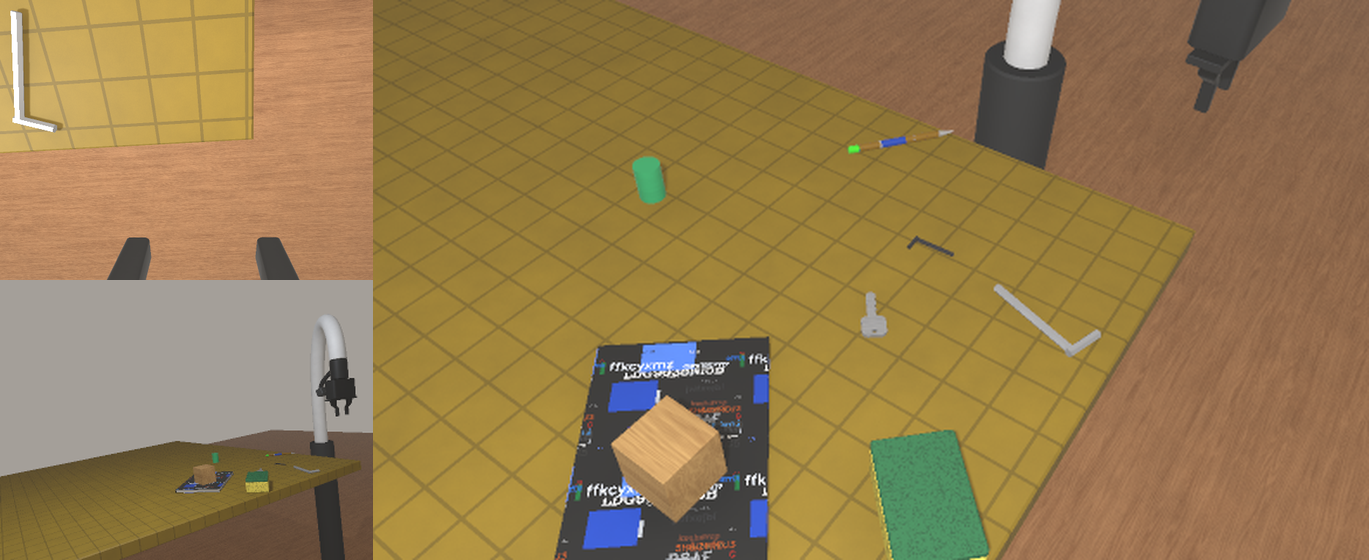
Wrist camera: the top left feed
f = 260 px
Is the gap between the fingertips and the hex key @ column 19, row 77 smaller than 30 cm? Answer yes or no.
yes
